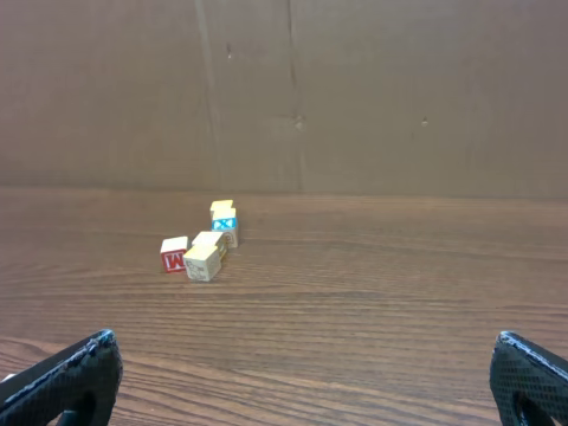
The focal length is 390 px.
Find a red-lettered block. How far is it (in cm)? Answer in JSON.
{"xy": [173, 250], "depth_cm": 45.4}
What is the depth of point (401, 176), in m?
0.609
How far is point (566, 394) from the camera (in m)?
0.069
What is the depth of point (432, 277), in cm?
42.1
